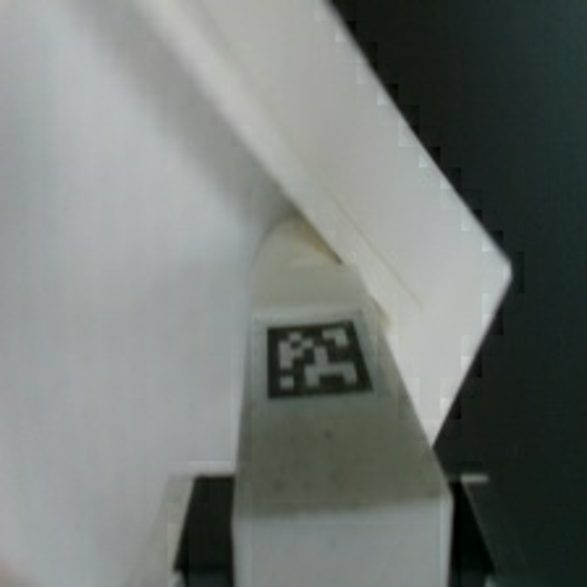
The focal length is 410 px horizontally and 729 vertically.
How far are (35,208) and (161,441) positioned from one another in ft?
0.196

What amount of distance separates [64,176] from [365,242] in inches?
3.71

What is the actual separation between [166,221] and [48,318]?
0.043 metres

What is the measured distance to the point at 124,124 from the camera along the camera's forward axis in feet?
0.425

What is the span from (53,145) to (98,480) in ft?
0.223

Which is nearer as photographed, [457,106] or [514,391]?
[457,106]

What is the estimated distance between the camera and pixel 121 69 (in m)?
0.127

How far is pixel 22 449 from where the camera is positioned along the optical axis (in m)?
0.145

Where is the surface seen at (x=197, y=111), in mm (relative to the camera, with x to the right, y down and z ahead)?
(-32, -32, 132)

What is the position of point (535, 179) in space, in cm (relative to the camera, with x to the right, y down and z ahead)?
(8.7, -2.2, 15.2)

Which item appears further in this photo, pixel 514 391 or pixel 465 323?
pixel 514 391

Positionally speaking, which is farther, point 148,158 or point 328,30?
point 148,158

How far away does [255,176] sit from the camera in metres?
0.138

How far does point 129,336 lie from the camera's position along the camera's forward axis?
0.142 metres

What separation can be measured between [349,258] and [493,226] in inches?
2.64

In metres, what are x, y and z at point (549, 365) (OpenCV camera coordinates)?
(0.101, 0.017, 0.168)

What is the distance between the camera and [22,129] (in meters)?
0.126

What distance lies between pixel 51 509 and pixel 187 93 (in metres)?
0.099

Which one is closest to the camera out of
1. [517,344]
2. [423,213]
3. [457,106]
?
[423,213]

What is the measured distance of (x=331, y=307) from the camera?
0.099 m

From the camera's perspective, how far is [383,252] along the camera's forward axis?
0.120m

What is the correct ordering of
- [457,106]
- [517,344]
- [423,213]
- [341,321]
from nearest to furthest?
[341,321] → [423,213] → [457,106] → [517,344]

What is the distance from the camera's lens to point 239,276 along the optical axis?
0.469 feet
